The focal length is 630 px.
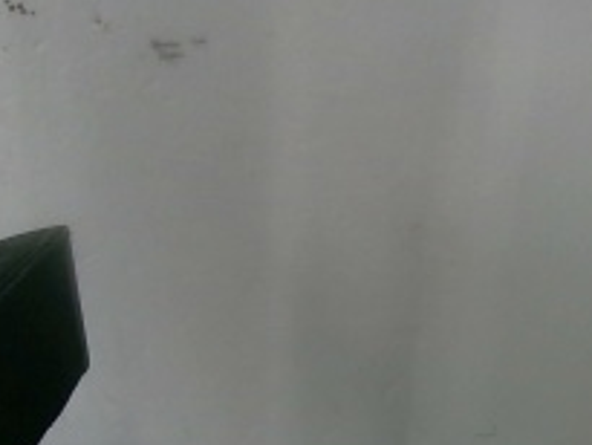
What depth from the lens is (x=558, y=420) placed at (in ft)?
0.69

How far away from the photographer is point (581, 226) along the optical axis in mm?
190

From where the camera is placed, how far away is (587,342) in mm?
202

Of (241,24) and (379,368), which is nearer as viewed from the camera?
(241,24)

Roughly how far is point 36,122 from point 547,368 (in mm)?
181

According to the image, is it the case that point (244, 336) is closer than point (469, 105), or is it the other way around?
point (469, 105)

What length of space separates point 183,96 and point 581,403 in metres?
0.17

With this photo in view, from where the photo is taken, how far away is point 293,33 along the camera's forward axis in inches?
7.02

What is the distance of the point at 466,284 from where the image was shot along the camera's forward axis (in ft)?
0.65

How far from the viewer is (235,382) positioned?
21.6 centimetres

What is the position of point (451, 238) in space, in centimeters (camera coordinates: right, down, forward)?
(4.9, 0.5, 19.4)

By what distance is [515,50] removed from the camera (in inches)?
6.90

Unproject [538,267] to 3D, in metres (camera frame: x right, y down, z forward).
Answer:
(0.077, 0.014, 0.195)

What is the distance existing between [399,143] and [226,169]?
53 mm

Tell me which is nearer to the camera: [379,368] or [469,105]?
[469,105]

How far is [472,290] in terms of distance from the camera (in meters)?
0.20

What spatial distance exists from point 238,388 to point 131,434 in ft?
0.14

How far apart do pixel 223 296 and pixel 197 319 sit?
0.01m

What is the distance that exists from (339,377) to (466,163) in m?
0.08

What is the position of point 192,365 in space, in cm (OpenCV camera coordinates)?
(-3.5, 4.9, 21.5)

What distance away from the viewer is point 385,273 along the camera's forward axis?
19.9cm
